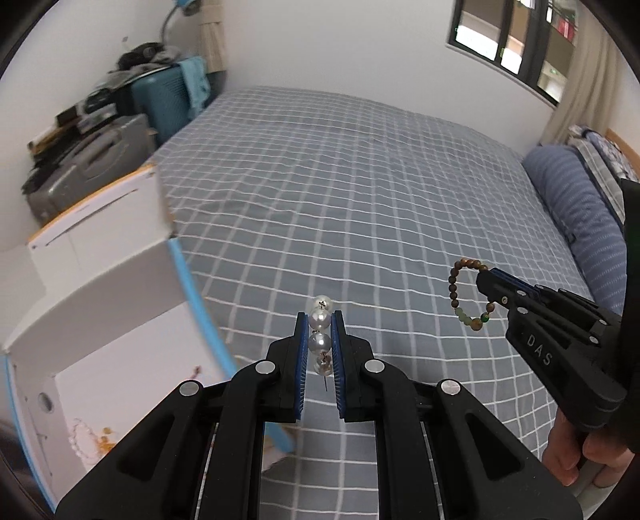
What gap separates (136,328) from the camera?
0.268 m

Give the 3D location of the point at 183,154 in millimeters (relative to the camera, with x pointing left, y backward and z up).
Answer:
(394, -591, 317)

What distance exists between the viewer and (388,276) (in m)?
0.386

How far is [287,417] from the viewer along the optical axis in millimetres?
61

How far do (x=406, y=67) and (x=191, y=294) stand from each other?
1.140m

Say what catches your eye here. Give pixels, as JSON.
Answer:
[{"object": "blue pillow", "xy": [576, 208]}, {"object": "open white box", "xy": [100, 304]}]

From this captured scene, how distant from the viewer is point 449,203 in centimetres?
57.2

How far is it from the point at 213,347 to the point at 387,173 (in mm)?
606

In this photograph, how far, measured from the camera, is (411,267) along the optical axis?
1.326ft

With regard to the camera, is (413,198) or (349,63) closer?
(413,198)

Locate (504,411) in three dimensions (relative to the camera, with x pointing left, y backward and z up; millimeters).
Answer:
(-287, -244, -229)

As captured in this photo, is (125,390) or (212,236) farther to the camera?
(212,236)

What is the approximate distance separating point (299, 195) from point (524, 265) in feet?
1.898

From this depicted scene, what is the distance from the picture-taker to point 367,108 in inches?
33.52

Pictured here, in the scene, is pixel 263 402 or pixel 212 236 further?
pixel 212 236

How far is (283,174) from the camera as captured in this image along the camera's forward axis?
55.5cm

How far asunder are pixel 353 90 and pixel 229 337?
1.073 m

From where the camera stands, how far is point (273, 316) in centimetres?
31.8
